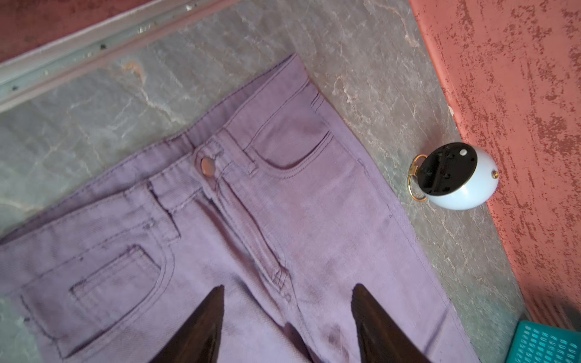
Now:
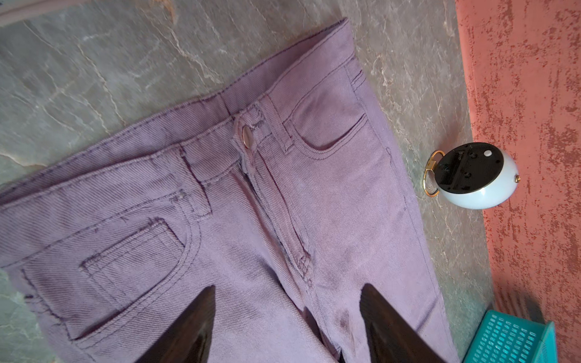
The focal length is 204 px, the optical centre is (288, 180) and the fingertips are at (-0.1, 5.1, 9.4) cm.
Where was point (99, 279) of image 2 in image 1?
[85, 302]
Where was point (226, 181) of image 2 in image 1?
[189, 207]
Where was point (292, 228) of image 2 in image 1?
[265, 244]
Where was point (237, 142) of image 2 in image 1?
[195, 172]
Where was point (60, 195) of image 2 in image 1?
[50, 232]
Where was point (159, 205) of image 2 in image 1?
[134, 233]
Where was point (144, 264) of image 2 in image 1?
[125, 286]
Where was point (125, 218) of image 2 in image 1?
[106, 247]
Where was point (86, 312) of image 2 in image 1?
[75, 333]
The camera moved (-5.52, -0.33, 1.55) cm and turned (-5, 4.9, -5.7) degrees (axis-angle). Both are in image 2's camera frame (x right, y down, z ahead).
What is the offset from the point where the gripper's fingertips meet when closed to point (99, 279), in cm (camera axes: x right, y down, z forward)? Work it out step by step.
In image 1: (85, 302)
Lens distortion: small
With the camera's turn undone = (85, 302) rotated by (5, -4.9, 5.7) degrees = (46, 267)
Shift in x = 46 − 99 = -53 px
Pixels from centre = 46 − 288 = -242 px
Depth = (focal length × move right − pixels from centre × move ahead) ÷ shift = (204 × (-5.52) − (-242) × 1.55) ÷ (-53) = (-1126.08 − (-375.1)) ÷ (-53) = -750.98 ÷ (-53) = 14.2 cm
Right of the camera ≈ -13.2 cm
Down from the camera ≈ 6.5 cm
Offset = (right, down, depth) − fingertips = (-13.2, 6.5, 14.2) − (-0.1, 5.1, 9.4) = (-13.1, 1.4, 4.8) cm
Between the fingers? no
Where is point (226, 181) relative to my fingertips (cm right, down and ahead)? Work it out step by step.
In image 1: (189, 207)
Lens distortion: small
With the camera's turn undone = (189, 207) rotated by (5, -4.9, 5.7) degrees = (166, 179)
Shift in x = 166 − 226 = -60 px
Pixels from centre = 166 − 288 = -122 px
Depth = (focal length × move right − pixels from centre × move ahead) ÷ shift = (204 × (-5.52) − (-122) × 1.55) ÷ (-60) = (-1126.08 − (-189.1)) ÷ (-60) = -936.98 ÷ (-60) = 15.6 cm
Right of the camera = (x − centre x) × depth ÷ focal length = (226 − 288) × 15.6 ÷ 204 = -4.7 cm
Down from the camera = (y − centre y) × depth ÷ focal length = (181 − 180) × 15.6 ÷ 204 = 0.1 cm
Offset = (right, down, depth) − fingertips = (-4.7, 0.1, 15.6) − (-0.1, 5.1, 9.4) = (-4.6, -5.0, 6.2) cm
Between the fingers? no
